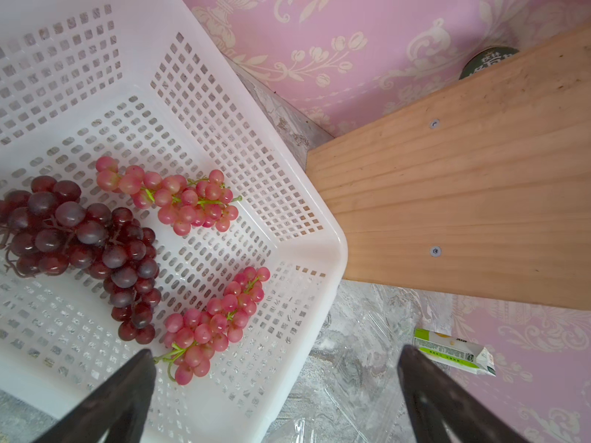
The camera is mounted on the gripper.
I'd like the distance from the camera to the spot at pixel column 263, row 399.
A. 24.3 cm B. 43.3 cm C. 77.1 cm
A. 24.3 cm
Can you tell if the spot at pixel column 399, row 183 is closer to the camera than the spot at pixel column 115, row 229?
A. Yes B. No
B. No
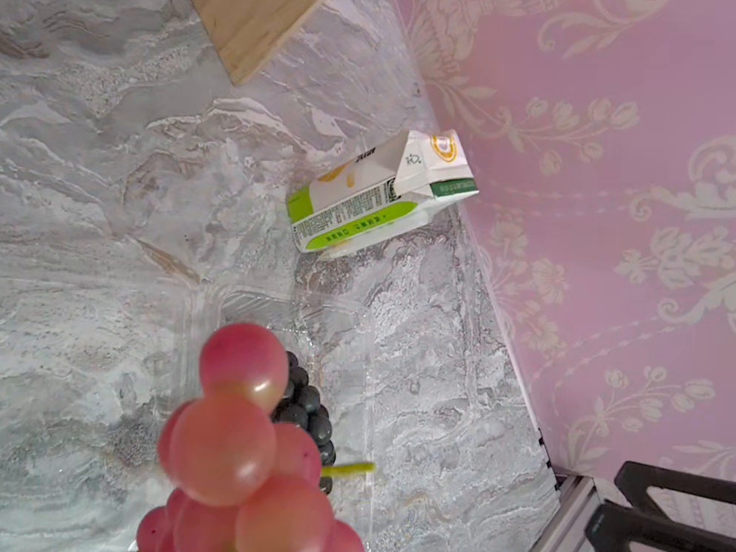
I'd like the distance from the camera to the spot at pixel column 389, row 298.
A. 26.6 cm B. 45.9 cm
B. 45.9 cm
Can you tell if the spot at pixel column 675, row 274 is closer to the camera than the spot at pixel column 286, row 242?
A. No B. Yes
A. No
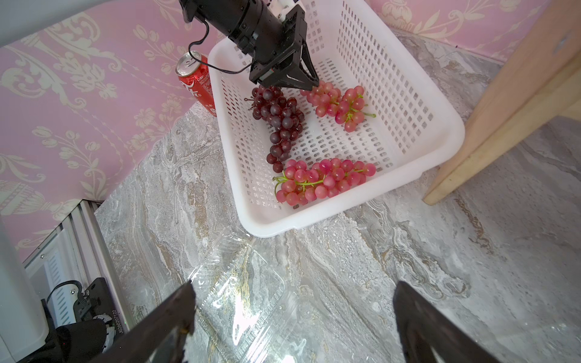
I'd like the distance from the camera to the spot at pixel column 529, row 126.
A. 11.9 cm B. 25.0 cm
A. 11.9 cm
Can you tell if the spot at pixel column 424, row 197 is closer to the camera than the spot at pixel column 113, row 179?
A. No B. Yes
B. Yes
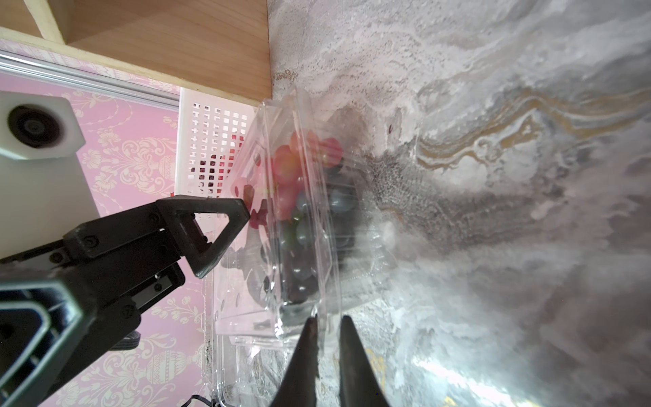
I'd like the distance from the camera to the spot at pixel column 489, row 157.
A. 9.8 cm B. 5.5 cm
A. 9.8 cm
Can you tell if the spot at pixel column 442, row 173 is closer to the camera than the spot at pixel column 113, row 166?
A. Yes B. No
A. Yes
